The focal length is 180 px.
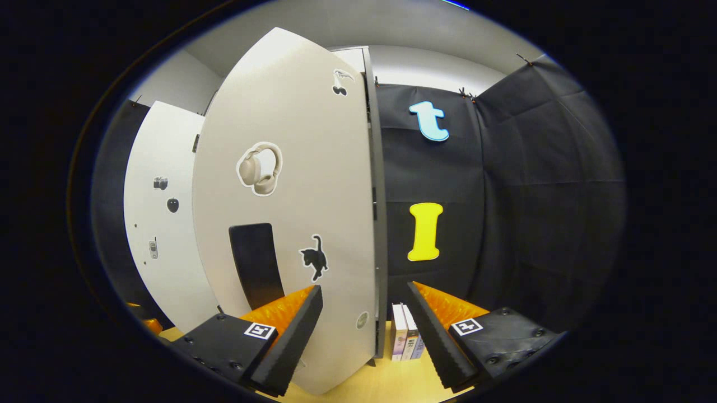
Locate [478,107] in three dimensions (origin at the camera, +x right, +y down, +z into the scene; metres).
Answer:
(0.706, -0.667, 0.721)

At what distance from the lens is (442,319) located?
75 mm

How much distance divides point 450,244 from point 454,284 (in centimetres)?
27.4

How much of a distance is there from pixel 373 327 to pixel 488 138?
1033 mm

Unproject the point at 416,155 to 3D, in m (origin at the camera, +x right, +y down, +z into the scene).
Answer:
(0.253, -0.258, 0.743)

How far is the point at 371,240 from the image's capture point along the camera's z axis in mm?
279

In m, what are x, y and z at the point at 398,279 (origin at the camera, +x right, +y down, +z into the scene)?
(0.179, 0.382, 0.752)

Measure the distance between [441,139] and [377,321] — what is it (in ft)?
2.813

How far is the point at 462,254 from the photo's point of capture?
0.761m

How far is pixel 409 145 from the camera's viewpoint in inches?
29.23

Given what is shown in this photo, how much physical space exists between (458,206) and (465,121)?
548 mm

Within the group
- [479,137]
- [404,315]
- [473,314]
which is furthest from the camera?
[479,137]

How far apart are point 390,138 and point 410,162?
15.1 cm

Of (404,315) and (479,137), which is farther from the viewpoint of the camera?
(479,137)

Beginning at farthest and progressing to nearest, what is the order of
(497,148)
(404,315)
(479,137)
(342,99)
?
(479,137)
(497,148)
(404,315)
(342,99)

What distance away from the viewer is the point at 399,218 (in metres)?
0.743

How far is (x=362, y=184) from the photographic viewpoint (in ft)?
0.862

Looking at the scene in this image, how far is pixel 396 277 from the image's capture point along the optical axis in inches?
29.59

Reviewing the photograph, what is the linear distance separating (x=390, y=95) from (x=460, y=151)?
486mm

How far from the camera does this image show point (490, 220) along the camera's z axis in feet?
2.357

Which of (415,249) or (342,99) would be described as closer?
(342,99)

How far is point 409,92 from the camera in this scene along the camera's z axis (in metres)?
0.760

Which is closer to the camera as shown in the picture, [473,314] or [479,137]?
[473,314]
